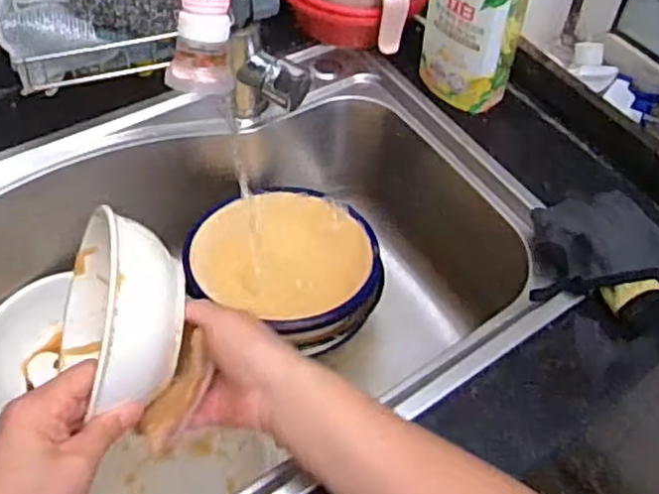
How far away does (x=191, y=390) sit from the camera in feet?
1.587

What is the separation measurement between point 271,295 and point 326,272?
0.191 ft

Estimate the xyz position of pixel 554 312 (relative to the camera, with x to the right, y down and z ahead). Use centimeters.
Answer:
(18.9, 5.4, 56.8)

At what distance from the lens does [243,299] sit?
0.682 metres

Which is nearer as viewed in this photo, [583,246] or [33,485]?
[33,485]

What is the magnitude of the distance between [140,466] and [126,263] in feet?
0.959

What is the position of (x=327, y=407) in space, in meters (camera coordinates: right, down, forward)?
(0.000, 0.094, 0.424)

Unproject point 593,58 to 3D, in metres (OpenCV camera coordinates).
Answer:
(0.299, -0.213, 0.727)

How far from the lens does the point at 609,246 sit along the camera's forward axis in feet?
1.872

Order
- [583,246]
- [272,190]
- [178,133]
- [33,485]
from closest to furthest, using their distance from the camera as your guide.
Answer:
[33,485], [583,246], [178,133], [272,190]

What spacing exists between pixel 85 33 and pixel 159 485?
15.83 inches

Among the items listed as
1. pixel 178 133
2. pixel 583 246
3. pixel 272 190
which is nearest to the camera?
pixel 583 246

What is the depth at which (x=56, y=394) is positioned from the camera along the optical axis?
0.420m

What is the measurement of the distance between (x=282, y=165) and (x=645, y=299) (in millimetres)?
426

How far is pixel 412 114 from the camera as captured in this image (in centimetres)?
71.0

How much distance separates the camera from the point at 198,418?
48.6 centimetres

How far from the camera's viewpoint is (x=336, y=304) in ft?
2.196

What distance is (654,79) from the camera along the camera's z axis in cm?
73.8

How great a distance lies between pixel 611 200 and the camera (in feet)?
1.952

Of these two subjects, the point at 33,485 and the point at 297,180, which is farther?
the point at 297,180

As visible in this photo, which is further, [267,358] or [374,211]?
[374,211]

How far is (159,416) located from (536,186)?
0.488m

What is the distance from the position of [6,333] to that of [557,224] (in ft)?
1.784
